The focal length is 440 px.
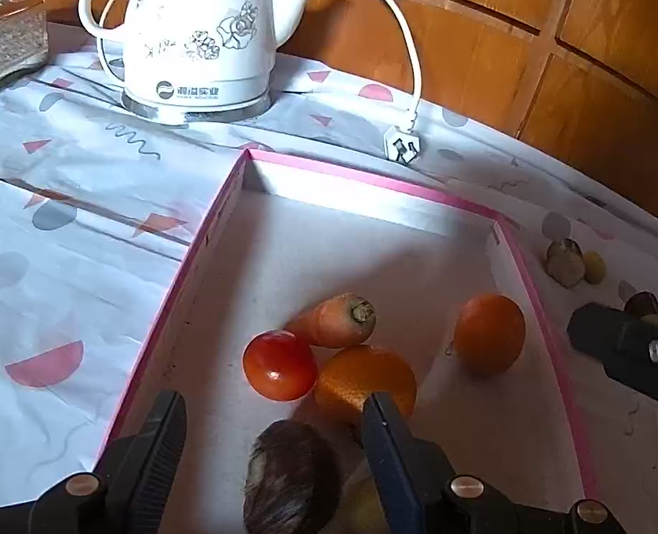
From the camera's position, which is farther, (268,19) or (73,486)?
(268,19)

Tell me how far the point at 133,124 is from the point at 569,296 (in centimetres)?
38.0

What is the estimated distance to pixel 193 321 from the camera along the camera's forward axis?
19.9cm

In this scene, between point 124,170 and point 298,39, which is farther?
point 298,39

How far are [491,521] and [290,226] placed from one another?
0.742 feet

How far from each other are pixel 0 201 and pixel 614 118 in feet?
2.040

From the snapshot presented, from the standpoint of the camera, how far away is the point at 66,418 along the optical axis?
146 millimetres

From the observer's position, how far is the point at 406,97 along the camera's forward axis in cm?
45.9

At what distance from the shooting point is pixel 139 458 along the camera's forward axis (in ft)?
0.265

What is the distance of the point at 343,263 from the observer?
0.850 feet

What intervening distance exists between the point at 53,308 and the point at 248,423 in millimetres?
114

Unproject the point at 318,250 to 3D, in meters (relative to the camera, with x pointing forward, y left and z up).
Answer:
(0.263, 0.006, 0.010)

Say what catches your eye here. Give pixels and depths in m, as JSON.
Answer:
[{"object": "shallow pink-rimmed white tray", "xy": [370, 188], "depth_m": 0.298}, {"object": "loose round orange", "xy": [489, 332], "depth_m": 0.200}, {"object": "red tomato", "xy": [280, 365], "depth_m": 0.161}]

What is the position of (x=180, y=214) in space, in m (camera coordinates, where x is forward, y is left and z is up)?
(0.263, 0.092, 0.033)

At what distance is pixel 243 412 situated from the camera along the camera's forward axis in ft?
0.556

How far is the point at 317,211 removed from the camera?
0.294 meters

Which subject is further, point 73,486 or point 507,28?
point 507,28

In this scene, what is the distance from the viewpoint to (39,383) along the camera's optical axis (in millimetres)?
154
